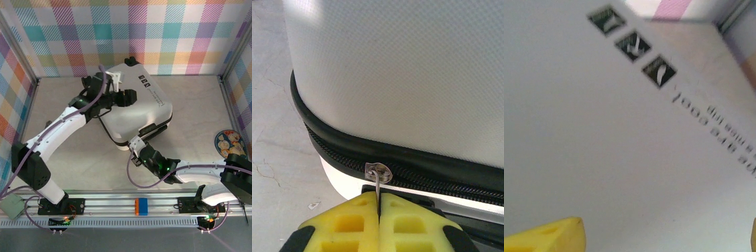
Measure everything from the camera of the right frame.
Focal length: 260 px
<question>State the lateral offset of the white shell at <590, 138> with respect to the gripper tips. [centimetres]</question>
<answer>For the white shell at <590, 138>: 4.8 cm to the left.</answer>
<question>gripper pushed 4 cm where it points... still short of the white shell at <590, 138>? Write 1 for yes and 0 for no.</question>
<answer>1</answer>
